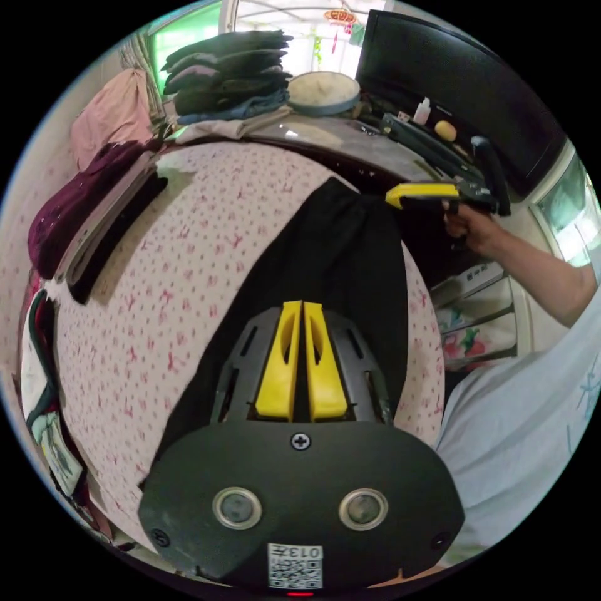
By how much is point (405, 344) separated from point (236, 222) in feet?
1.245

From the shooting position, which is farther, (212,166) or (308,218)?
(212,166)

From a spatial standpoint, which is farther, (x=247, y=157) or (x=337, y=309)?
(x=247, y=157)

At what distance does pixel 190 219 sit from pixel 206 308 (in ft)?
0.717

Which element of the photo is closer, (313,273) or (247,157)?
(313,273)

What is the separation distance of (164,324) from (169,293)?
5.7 centimetres

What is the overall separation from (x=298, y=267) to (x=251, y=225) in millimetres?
137

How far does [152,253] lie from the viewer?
0.925 ft

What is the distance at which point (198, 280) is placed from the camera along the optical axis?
27.3 centimetres

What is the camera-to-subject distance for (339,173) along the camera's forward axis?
446 mm

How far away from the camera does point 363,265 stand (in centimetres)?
28.9

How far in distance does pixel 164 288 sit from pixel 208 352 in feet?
0.512

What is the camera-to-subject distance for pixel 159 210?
12.54 inches

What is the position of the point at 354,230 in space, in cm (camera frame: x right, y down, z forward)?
(9.3, -13.3, 29.2)

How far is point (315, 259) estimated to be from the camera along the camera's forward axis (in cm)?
28.0

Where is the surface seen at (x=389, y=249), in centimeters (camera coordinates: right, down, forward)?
(15.8, -10.0, 28.6)

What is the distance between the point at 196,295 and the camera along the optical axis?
26.4 centimetres

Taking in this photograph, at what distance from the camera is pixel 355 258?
0.290m

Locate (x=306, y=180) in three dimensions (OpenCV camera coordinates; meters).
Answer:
(0.010, -0.303, 0.367)

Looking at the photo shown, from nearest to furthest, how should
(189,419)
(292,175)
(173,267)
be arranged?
(189,419), (173,267), (292,175)

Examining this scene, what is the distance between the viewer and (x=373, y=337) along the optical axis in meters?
0.257

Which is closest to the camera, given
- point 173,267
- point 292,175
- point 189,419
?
point 189,419

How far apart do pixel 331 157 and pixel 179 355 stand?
0.615 metres
